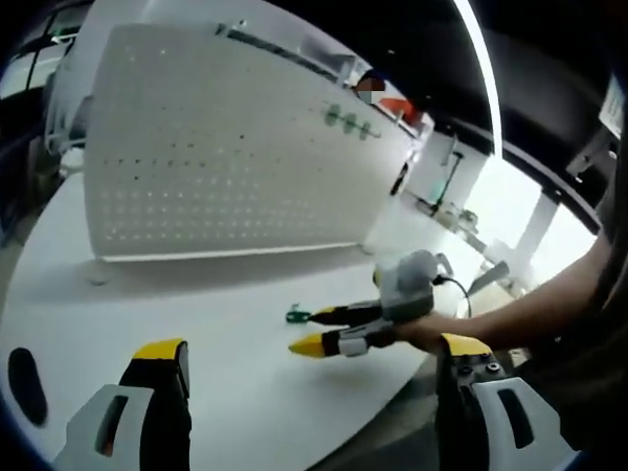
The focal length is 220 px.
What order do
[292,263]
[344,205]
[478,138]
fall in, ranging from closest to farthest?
[292,263], [344,205], [478,138]

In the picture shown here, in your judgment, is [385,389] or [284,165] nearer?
[385,389]

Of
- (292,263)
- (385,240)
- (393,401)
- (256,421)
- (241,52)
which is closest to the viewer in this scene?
(256,421)

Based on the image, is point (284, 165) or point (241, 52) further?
point (284, 165)

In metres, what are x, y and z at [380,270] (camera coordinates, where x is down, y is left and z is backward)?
(0.040, -0.076, -0.245)

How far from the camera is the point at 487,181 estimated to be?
12.937 feet

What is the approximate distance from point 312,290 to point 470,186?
5461 mm

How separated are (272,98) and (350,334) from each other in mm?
345

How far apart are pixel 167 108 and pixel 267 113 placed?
0.153 m

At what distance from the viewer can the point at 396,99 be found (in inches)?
145.08

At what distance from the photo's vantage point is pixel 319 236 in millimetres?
560

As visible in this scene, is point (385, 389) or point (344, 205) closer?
point (385, 389)

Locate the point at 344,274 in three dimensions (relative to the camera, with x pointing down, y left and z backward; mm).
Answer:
(94, -74, -523)

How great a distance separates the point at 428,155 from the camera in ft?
14.642

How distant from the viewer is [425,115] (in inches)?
160.35

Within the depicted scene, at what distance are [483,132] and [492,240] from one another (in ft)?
7.984

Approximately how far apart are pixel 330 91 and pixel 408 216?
4.203 feet

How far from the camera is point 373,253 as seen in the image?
68.4 cm

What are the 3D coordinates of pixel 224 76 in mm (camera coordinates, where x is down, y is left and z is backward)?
(-218, 122, -230)

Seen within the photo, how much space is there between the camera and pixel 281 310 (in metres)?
0.355

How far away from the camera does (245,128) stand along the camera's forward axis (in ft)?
0.978

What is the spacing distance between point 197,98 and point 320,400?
435mm

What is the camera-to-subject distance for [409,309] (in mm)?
222
